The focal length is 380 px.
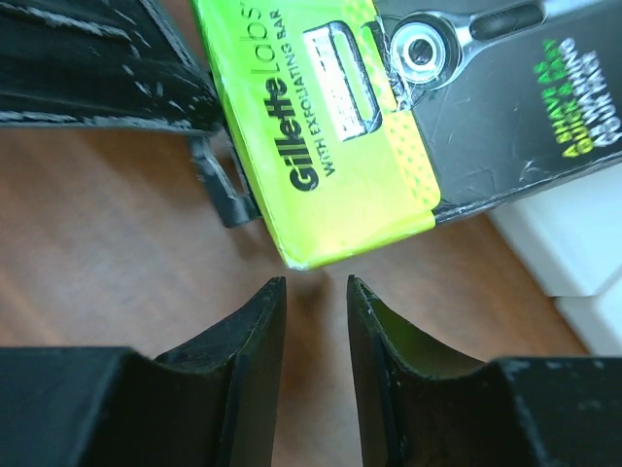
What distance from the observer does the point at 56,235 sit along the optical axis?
0.159 meters

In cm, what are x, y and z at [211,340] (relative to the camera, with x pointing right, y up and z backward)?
(-2.4, -2.2, -8.6)

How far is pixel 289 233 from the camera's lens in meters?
0.107

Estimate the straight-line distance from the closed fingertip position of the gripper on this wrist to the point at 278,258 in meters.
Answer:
0.031

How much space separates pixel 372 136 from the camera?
10.7 centimetres

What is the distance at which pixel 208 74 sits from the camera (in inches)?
4.40

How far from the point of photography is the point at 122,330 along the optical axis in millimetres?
160

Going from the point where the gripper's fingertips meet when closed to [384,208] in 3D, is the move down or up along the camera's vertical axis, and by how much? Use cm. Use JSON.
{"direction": "up", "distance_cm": 2.7}

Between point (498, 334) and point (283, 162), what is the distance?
14.4cm

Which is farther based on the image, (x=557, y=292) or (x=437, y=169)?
(x=557, y=292)

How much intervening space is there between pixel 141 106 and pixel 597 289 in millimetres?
193

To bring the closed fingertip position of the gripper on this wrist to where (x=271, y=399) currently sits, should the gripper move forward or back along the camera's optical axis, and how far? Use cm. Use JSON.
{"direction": "back", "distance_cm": 4.4}

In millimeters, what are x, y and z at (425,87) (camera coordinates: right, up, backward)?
(30, 43, -108)

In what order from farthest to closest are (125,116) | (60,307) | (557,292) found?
(557,292)
(60,307)
(125,116)

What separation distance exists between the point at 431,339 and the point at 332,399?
0.328 ft

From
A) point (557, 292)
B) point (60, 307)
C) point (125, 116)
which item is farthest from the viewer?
point (557, 292)

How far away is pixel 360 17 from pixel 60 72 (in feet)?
0.258

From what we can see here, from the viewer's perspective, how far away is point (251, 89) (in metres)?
0.106

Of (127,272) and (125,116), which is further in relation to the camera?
(127,272)

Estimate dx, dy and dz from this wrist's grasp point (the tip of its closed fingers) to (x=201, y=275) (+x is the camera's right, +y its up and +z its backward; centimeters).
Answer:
(-5.0, 0.2, -1.8)

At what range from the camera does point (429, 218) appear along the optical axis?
0.356 ft

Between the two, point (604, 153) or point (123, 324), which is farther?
point (123, 324)

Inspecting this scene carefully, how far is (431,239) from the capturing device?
186 mm

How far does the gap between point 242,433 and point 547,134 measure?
0.371 feet

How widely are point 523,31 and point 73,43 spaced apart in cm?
12.0

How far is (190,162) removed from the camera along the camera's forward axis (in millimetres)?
170

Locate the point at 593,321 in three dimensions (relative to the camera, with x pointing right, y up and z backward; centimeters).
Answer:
(12.7, -3.8, -17.5)
